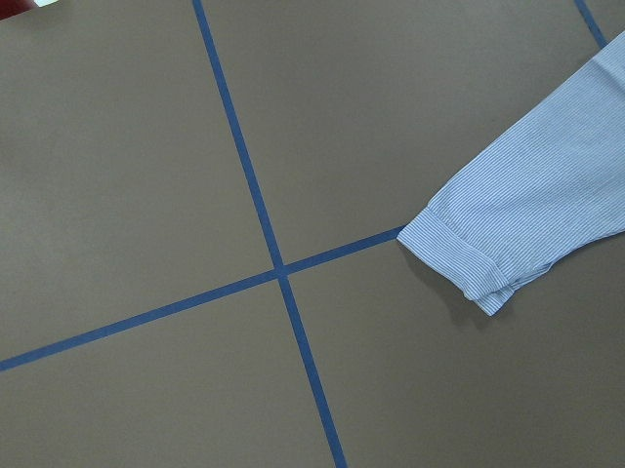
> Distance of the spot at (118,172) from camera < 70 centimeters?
yes
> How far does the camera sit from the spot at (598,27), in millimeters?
489 millimeters
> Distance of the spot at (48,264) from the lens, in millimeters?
465 millimeters
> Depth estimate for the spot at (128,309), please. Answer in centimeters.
45.0 centimeters
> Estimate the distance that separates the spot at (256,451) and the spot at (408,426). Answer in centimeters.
14.0 centimeters
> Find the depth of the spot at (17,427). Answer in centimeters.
43.2 centimeters
